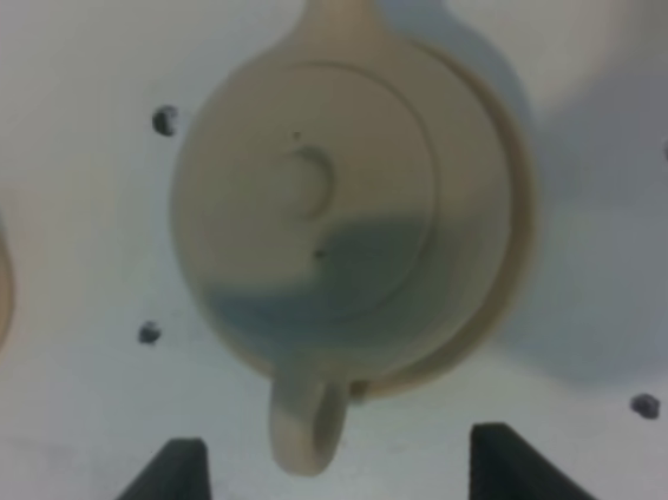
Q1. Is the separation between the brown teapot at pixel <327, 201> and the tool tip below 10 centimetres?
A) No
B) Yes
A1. B

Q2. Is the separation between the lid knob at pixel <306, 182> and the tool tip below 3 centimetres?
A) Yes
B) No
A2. B

